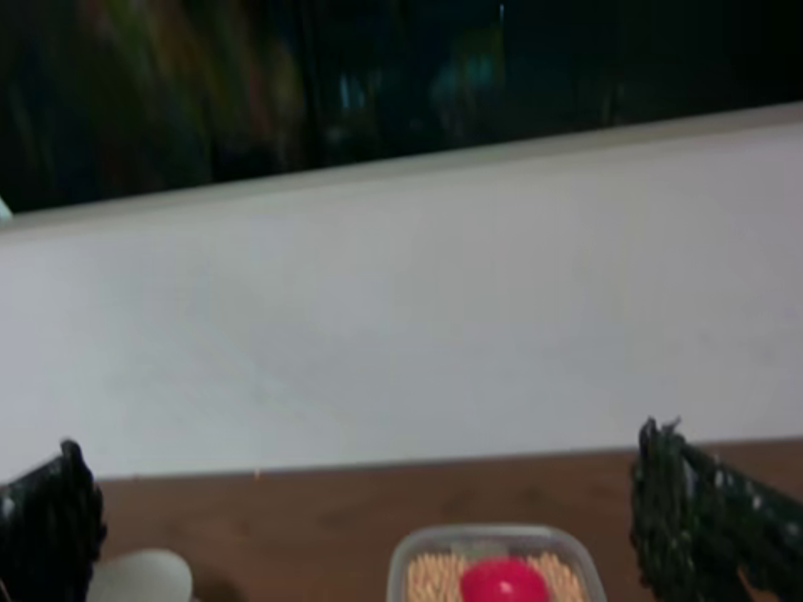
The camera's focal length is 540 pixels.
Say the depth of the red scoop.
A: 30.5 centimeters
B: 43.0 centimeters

B

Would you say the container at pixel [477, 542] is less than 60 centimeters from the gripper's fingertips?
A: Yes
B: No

A

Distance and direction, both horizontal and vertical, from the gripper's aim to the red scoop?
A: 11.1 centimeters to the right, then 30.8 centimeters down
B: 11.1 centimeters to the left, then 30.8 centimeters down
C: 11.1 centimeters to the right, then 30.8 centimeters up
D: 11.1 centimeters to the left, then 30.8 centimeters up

A

